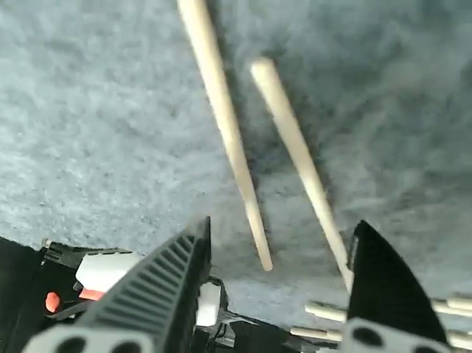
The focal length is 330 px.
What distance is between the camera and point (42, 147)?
13.9 centimetres

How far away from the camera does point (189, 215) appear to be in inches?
6.32

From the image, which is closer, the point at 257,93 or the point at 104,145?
the point at 257,93

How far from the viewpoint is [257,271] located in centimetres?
19.7

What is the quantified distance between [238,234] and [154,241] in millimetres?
52

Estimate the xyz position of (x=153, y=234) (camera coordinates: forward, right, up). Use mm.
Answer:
(182, -44, -32)

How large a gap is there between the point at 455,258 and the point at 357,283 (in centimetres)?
8.5

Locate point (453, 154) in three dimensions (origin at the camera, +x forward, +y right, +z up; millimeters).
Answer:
(101, 66, 7)

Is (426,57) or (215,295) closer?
(426,57)

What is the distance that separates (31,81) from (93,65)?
0.03 m

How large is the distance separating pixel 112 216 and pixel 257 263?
3.26 inches

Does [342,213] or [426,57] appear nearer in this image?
[426,57]

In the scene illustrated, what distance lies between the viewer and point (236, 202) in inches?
5.70

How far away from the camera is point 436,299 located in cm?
18.0

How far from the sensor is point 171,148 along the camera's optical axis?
124mm

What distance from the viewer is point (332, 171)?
118 millimetres

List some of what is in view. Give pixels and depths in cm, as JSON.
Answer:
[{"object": "shorter-reaching stick", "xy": [224, 125], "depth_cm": 10.7}]

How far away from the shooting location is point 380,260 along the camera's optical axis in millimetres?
96
